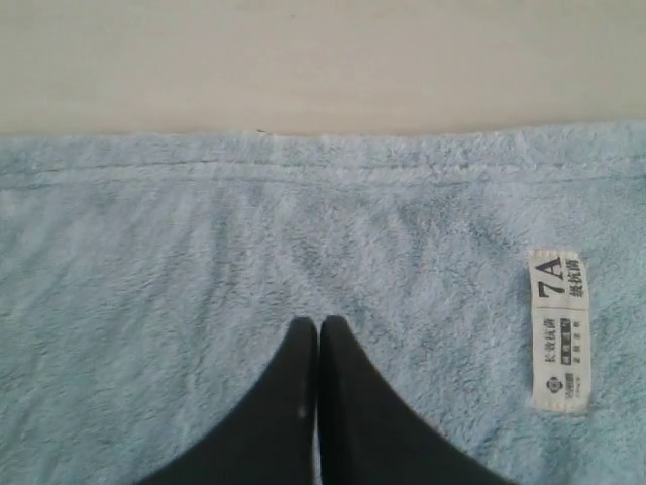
Input: Which is nearer to us in this shot, the surface at (140, 150) or the white label @ (557, 329)?
Output: The white label @ (557, 329).
Input: Need depth of the surface at (524, 61) from the camera.
Output: 217 mm.
Input: Looking at this photo, what's the depth of the surface at (487, 411)?
Output: 185 mm.
Input: Give me the depth of the surface at (250, 198).
Output: 220 mm.
Input: How far back from the lens is the surface at (305, 233)?
Output: 212 mm.
Input: Which is further into the scene, the surface at (558, 467) or the surface at (85, 328)?
Output: The surface at (85, 328).
Input: Please estimate how far the white label @ (557, 329) lies from the surface at (250, 198).
Output: 134 mm.
